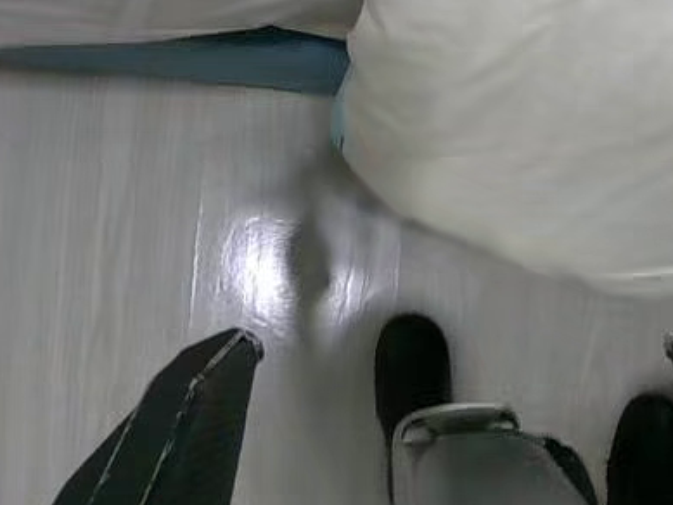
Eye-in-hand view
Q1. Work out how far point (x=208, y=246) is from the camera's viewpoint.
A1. 655 mm.

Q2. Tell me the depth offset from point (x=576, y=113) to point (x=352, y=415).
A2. 414 mm.

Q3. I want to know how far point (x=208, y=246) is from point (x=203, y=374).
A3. 570 mm.

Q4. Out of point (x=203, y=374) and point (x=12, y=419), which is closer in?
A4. Point (x=203, y=374).

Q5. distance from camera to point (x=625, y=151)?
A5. 251 mm.

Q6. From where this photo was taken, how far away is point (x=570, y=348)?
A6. 658 mm.

